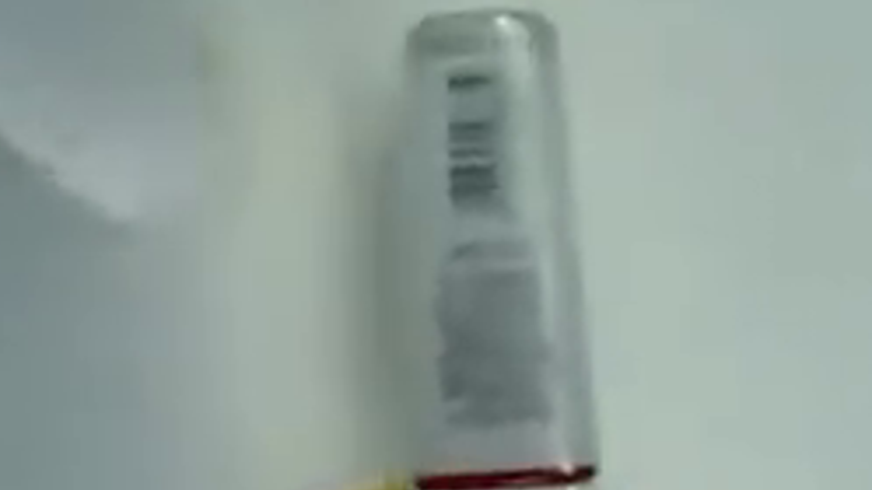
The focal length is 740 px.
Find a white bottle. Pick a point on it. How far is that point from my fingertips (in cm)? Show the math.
Where the fingertips would meet: pixel (583, 469), depth ~ 12.8 cm
White bottle: pixel (488, 274), depth ~ 11.0 cm
Ahead = object depth - fingertip depth = 11.0 - 12.8 = -1.8 cm
Right of the fingertips ~ -1.6 cm
Down from the fingertips ~ -3.9 cm
Total distance = sqrt(ahead**2 + right**2 + down**2) = sqrt((-1.8)**2 + (-1.6)**2 + (-3.9)**2) = 4.6 cm
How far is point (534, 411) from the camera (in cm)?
10.2
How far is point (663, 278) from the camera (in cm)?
16.4
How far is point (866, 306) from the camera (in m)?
0.170
